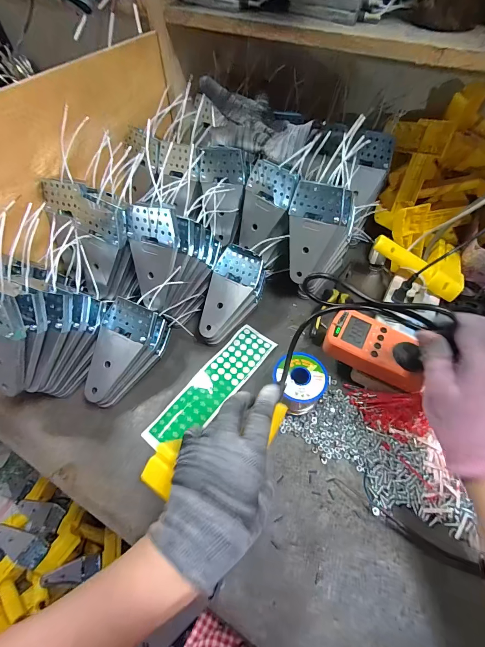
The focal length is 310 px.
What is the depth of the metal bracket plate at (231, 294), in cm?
45.4
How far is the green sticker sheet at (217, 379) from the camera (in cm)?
43.7
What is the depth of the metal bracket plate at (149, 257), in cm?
39.4
